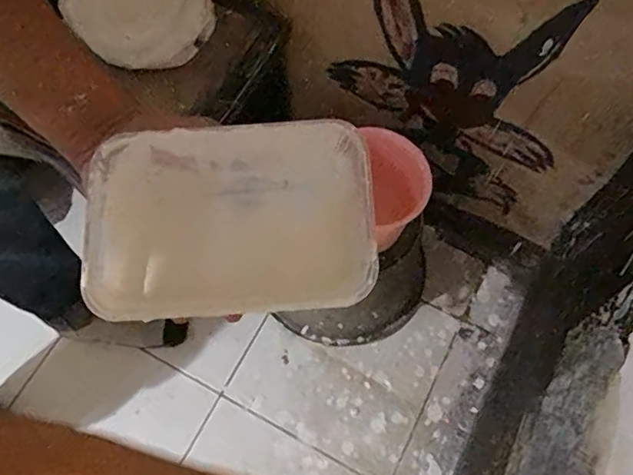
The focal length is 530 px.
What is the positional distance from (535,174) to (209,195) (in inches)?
20.15

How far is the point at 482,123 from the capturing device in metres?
0.68

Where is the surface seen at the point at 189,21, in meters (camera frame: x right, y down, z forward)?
(-0.145, -0.246, 0.608)

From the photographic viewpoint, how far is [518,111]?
644 millimetres

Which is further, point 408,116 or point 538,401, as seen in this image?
point 408,116

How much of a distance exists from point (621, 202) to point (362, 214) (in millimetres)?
452

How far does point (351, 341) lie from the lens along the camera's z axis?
87.8 centimetres

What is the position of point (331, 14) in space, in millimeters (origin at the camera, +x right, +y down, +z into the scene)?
(18, -274, 658)

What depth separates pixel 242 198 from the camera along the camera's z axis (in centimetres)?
36.4

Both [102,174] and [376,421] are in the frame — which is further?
[376,421]

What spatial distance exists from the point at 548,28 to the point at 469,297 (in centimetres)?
48.2

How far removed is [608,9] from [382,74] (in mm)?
271

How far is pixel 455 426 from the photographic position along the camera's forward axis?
0.83 metres

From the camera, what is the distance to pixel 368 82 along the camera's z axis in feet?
2.35

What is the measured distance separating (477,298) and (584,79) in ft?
1.41

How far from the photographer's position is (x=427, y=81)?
65.7cm

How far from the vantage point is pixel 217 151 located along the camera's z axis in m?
0.35

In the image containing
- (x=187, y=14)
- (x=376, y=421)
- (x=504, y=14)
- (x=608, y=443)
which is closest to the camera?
(x=608, y=443)

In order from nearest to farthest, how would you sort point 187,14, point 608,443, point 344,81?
point 608,443 < point 187,14 < point 344,81

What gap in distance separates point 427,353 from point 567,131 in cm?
41.1

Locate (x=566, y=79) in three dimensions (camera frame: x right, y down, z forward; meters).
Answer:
(0.274, -0.173, 0.584)

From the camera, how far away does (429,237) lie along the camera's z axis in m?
0.91
